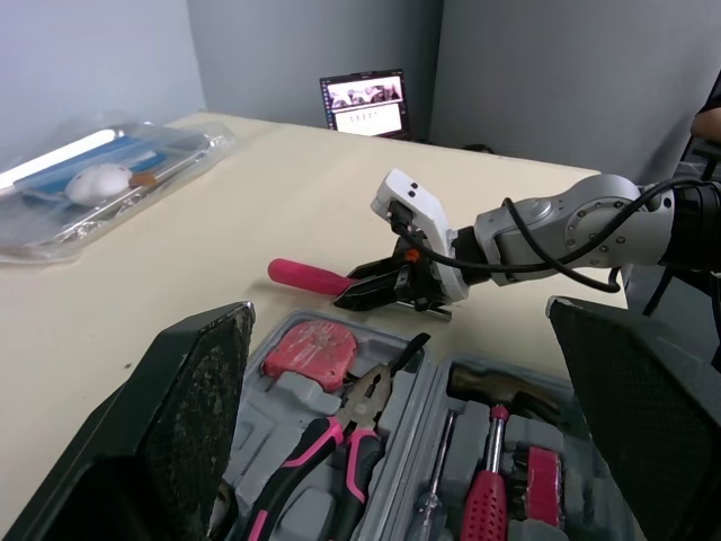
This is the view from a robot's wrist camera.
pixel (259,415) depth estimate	28.8 centimetres.
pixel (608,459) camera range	7.9 centimetres.
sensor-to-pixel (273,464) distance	24.8 centimetres.
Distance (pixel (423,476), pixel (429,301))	15.3 centimetres.
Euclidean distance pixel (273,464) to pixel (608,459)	20.7 centimetres.
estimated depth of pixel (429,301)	36.7 centimetres.
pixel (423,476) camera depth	24.4 centimetres.
